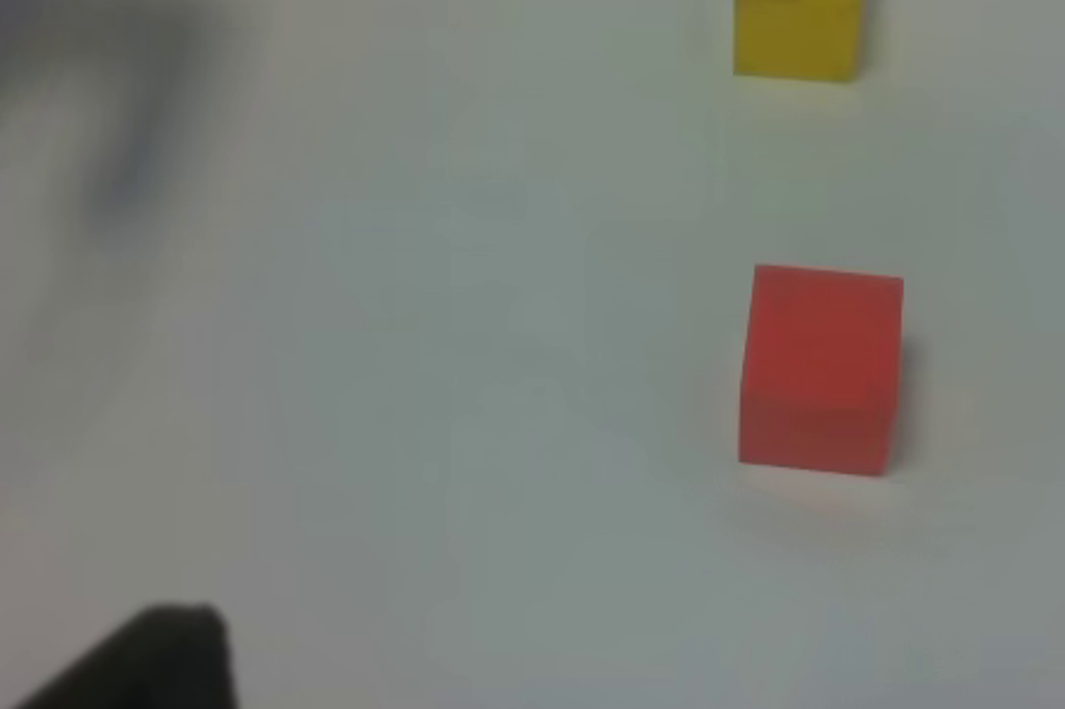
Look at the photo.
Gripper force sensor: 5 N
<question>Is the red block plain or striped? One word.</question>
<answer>Plain</answer>
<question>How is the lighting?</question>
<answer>The lighting is dim, with soft shadows.</answer>
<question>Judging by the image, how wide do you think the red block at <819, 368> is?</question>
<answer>approx. 41 millimeters</answer>
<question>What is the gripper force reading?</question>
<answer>The gripper force reading is 5 N.</answer>
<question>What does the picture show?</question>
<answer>A red block and part of a yellow block sit on a pale grey surface, with a dark blurry shape at the lower left.</answer>
